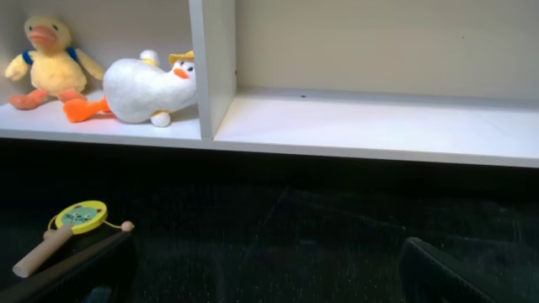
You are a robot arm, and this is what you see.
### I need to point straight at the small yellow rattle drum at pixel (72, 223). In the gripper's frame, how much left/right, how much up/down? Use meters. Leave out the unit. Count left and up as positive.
[0.215, -0.133]

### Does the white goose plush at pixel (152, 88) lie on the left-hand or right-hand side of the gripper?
left

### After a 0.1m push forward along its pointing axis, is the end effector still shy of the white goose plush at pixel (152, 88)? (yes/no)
yes

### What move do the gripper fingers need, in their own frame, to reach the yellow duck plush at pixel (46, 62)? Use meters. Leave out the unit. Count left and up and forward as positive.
[0.312, 0.006, 0.314]

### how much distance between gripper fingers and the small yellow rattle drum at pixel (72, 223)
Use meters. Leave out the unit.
0.293

